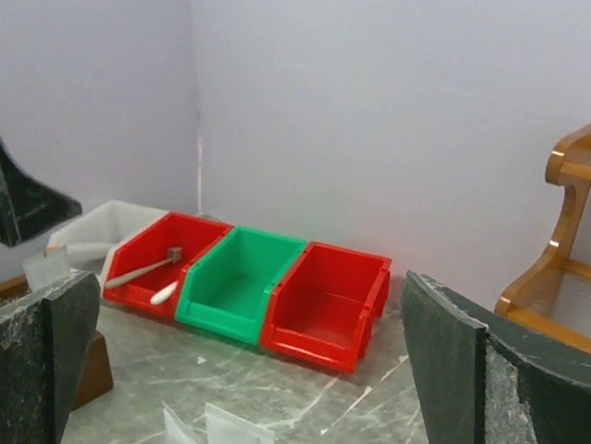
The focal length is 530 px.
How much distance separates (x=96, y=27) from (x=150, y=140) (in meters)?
0.208

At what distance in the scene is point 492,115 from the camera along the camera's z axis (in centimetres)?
59.7

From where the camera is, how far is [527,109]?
0.568 meters

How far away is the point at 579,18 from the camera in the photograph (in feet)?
1.669

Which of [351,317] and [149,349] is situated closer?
[149,349]

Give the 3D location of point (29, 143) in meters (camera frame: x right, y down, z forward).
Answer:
(-0.391, -0.115, 0.749)

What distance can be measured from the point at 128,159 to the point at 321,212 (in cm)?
34.4

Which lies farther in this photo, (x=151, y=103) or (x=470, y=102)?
(x=151, y=103)

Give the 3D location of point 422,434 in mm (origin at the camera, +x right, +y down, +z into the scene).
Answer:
(132, 224, 559)

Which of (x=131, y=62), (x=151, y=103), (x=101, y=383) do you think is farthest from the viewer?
(x=151, y=103)

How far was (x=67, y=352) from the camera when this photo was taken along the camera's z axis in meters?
0.125

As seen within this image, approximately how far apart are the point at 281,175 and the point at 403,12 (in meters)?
0.326

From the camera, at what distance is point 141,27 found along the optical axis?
82.8 centimetres

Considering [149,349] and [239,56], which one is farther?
[239,56]

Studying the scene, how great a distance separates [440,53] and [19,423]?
609 millimetres

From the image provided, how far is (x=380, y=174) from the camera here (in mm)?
726

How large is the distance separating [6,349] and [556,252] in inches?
21.50

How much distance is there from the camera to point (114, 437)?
0.541 meters

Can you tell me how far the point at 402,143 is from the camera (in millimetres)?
690

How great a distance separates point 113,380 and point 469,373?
57.5cm

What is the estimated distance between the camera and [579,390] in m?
0.067

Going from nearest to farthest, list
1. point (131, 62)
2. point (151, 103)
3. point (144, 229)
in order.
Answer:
point (144, 229)
point (131, 62)
point (151, 103)

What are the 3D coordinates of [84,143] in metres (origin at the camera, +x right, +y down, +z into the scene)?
(-0.336, -0.124, 0.815)
